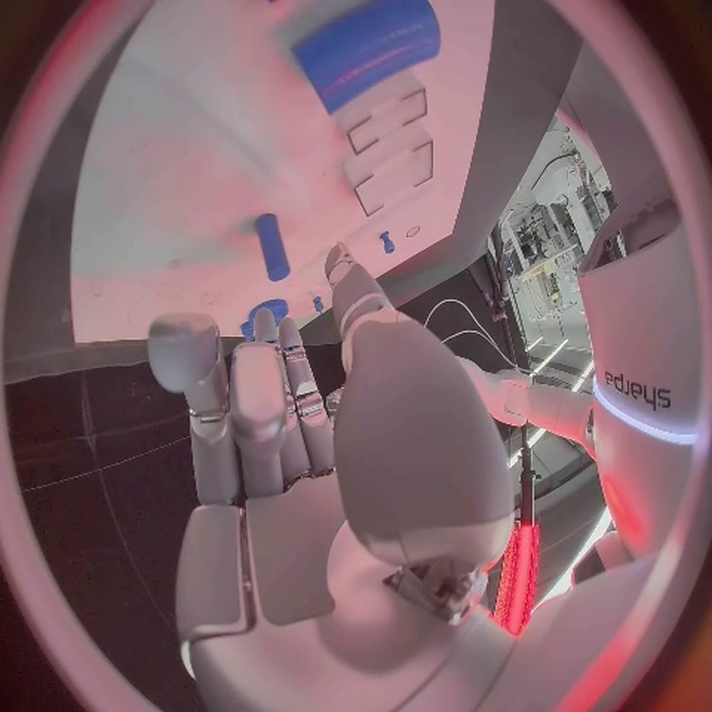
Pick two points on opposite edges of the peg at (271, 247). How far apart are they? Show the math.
Actual span ≈ 4.6 cm
Edges: (263, 214), (280, 280)
Span in pixels = √((280 − 263)² + (280 − 214)²) = 68 px
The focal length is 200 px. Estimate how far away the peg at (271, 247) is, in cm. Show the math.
Depth = focal length × actual span ÷ span in pixels = 200 × 4.6 ÷ 68 = 13.5 cm
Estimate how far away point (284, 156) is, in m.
0.101
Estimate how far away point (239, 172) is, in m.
0.095
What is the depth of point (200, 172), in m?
0.080
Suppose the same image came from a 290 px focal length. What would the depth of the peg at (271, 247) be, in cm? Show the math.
Depth = focal length × actual span ÷ span in pixels = 290 × 4.6 ÷ 68 = 19.6 cm
